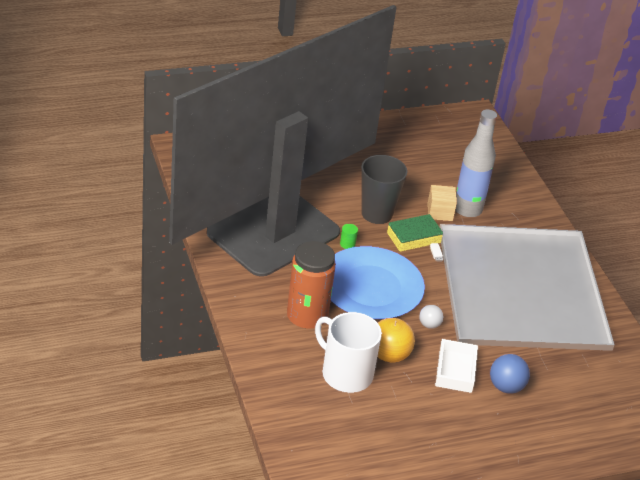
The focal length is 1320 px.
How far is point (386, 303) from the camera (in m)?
2.411
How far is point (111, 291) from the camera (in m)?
3.338
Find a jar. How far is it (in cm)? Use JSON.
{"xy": [311, 283], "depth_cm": 226.9}
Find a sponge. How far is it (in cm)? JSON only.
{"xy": [415, 232], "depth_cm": 253.4}
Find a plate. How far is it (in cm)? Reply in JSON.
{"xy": [375, 282], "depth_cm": 245.1}
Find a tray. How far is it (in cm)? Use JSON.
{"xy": [456, 366], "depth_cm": 231.0}
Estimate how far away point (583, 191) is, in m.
3.841
